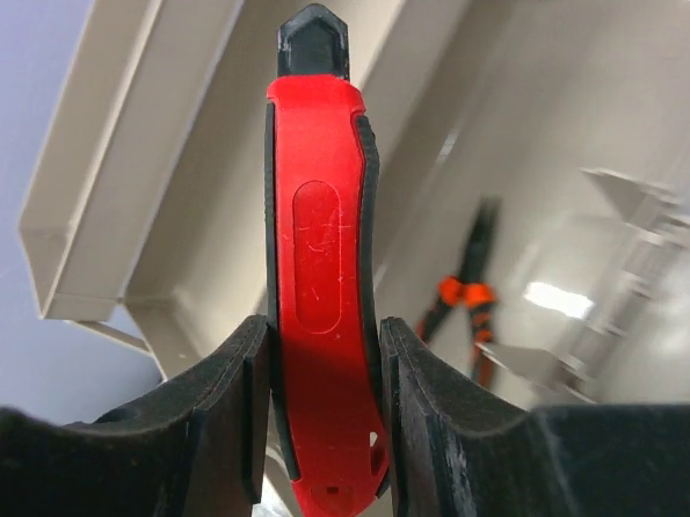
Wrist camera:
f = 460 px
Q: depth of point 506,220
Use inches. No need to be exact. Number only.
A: 14
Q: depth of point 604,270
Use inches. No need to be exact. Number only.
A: 11
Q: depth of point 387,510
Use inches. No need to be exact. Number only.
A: 12
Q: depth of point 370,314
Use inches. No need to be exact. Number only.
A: 5
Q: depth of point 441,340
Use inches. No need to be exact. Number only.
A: 14
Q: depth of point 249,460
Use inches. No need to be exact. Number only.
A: 4
